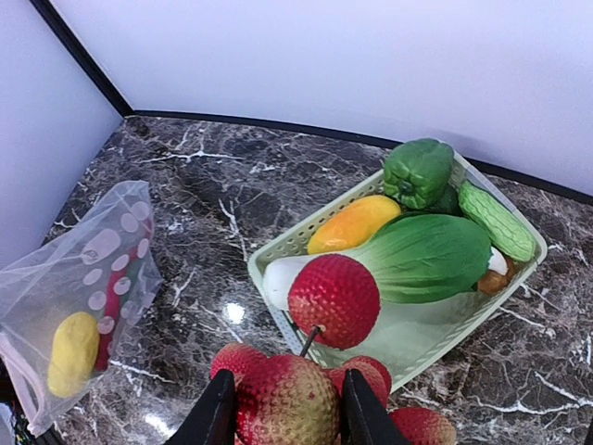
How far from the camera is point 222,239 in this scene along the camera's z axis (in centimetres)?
48.8

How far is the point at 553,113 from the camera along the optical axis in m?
0.307

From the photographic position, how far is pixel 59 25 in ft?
1.727

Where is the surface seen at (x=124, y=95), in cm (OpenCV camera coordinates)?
(-45.3, -35.5, 75.2)

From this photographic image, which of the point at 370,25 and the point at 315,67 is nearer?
the point at 370,25

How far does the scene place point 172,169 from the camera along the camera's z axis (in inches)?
23.59

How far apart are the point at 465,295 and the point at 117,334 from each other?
470 millimetres

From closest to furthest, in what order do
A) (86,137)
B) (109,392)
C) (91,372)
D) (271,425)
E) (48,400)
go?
(271,425) → (48,400) → (91,372) → (109,392) → (86,137)

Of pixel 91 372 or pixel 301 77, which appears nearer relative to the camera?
pixel 91 372

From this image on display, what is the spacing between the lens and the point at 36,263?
0.878 ft

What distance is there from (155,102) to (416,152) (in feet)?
2.222

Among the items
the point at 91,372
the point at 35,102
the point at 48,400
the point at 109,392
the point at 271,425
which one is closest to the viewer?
the point at 271,425

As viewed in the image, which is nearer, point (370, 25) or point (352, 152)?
point (370, 25)

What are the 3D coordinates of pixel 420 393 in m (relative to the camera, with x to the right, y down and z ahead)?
(0.156, 0.200, 0.315)

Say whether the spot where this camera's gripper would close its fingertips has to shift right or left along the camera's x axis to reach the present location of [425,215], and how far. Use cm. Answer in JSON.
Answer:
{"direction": "right", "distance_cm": 15.0}

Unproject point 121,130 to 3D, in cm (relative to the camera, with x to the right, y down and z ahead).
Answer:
(-44.0, -24.6, 73.8)

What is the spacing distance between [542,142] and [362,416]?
0.490 m

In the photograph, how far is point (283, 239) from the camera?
36.8 centimetres

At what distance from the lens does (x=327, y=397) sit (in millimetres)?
77

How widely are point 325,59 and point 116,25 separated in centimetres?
45.8

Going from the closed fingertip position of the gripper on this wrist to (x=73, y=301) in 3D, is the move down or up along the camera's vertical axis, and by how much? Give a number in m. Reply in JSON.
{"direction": "down", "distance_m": 0.041}

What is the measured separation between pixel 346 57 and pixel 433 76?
126 mm

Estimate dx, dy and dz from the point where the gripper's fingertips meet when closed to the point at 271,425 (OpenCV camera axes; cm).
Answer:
(-0.4, 0.0, -2.3)

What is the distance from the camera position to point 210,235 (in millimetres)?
499

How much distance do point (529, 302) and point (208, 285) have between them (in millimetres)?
452

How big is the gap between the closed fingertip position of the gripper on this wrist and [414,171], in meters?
0.279

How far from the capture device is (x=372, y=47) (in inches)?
14.86
